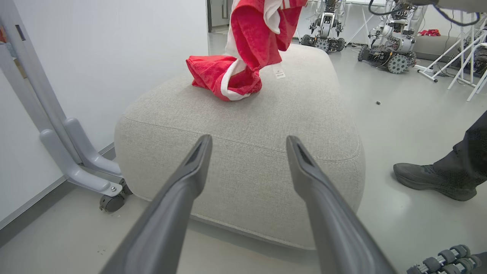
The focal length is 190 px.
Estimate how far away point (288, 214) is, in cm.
34.5
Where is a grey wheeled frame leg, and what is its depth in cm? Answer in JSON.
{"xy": [75, 167], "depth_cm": 56.9}
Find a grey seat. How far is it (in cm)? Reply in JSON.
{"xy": [247, 125], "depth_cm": 35.4}
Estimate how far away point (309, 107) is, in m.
0.403
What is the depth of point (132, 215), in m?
0.550
